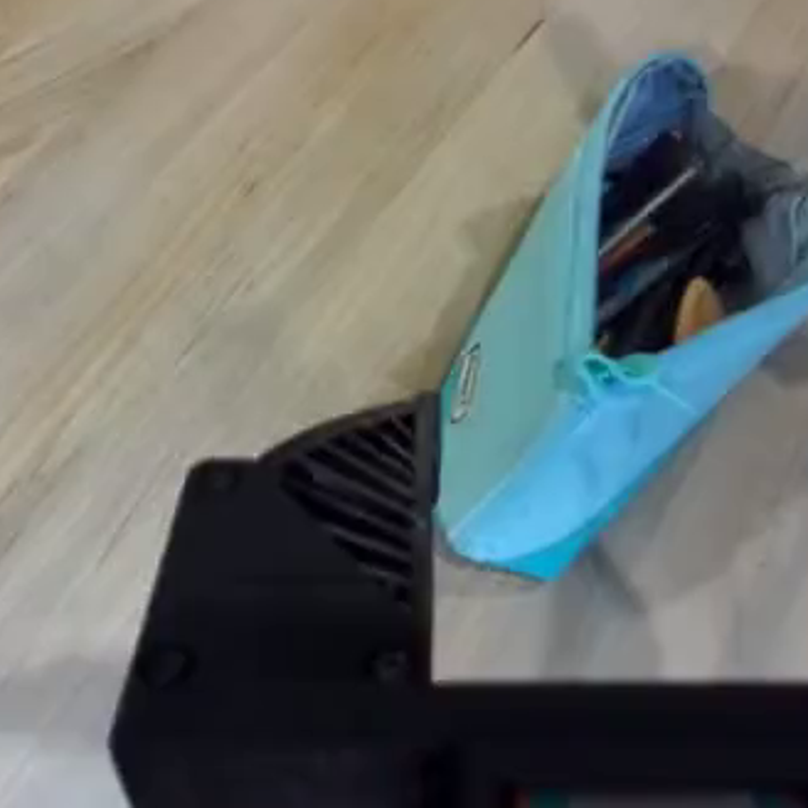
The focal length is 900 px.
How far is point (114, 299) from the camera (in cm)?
37.6
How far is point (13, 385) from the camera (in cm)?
35.3
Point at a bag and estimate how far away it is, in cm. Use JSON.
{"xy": [567, 417], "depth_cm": 29.8}
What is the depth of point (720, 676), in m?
0.368
